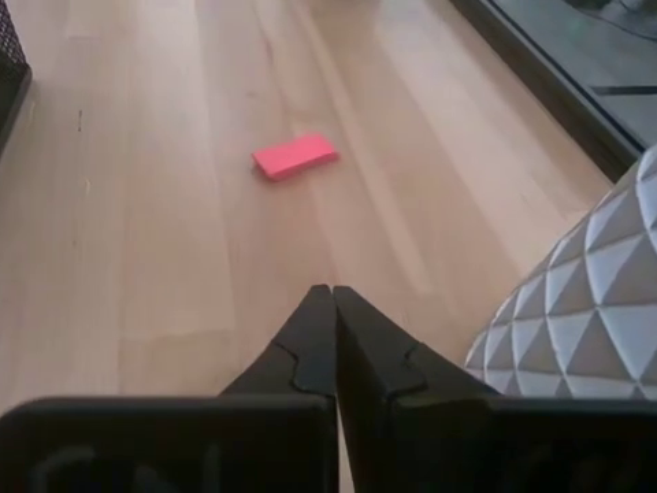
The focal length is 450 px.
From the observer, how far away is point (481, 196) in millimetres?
264

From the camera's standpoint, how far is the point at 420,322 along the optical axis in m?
0.201

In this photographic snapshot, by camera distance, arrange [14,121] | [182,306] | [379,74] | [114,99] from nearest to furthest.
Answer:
[182,306]
[14,121]
[114,99]
[379,74]

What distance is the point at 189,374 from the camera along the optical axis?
164 millimetres

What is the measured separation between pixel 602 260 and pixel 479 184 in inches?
6.81

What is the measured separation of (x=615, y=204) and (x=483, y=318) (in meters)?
0.110

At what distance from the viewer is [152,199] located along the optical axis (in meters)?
0.216

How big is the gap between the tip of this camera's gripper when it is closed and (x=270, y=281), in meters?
0.093

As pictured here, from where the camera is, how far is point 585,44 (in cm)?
248.8

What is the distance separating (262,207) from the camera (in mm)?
226

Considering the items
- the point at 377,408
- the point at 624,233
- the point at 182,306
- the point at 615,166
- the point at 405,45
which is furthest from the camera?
the point at 405,45

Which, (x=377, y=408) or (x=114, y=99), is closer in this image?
(x=377, y=408)

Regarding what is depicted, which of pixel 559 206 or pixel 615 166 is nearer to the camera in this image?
pixel 559 206

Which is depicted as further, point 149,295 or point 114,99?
point 114,99

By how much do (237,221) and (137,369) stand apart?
85 mm

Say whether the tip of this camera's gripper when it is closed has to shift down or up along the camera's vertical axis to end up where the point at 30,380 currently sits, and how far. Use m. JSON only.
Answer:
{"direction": "down", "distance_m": 0.029}

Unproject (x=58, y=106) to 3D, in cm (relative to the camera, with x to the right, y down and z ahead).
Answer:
(-15.8, -8.2, 24.5)

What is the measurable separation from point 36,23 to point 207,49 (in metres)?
0.121

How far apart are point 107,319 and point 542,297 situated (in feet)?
0.503

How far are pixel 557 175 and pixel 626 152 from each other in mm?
41

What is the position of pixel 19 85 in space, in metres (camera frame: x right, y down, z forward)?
(-0.179, -0.093, 0.242)

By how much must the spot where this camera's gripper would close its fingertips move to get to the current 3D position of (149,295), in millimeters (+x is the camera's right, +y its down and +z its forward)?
(-75, 2, 72)

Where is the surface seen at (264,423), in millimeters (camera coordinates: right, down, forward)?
(-5, 14, 35)

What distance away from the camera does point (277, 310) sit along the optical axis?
19.0 centimetres

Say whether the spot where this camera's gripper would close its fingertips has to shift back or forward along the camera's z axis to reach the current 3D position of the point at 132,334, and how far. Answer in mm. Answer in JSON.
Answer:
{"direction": "forward", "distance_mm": 60}

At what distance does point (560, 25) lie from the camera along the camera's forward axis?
2.595 metres

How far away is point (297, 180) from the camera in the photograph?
244 millimetres
